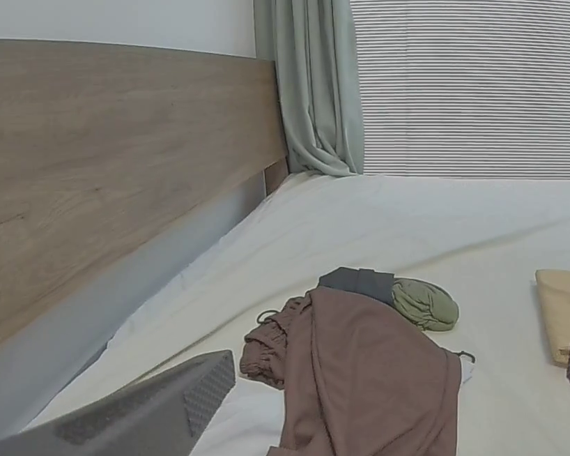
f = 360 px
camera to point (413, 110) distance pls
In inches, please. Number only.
55.6

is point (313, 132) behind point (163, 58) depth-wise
Yes.

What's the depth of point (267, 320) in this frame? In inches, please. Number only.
23.2

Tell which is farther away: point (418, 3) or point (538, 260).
point (418, 3)

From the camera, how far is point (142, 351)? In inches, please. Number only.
23.1

